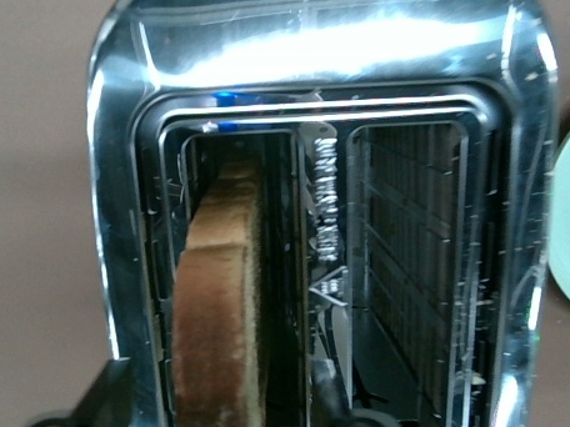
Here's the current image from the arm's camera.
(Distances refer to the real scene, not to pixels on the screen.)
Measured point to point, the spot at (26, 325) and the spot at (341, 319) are 285 millimeters apart.
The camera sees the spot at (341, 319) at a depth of 167 millimeters.
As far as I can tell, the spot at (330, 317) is 167 millimeters from the camera.
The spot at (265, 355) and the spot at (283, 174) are 64 millimeters apart.
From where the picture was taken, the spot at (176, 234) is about 155 millimeters away.
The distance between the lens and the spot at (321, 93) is 144 millimeters.
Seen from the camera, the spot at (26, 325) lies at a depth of 351 millimeters.
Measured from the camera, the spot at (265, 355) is 171 millimeters away.
